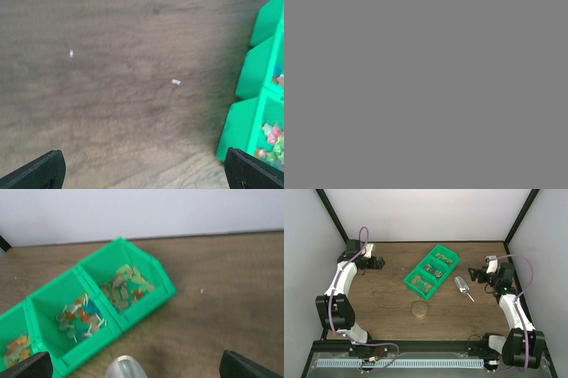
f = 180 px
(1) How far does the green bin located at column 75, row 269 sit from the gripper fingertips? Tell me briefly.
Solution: 0.325m in a straight line.
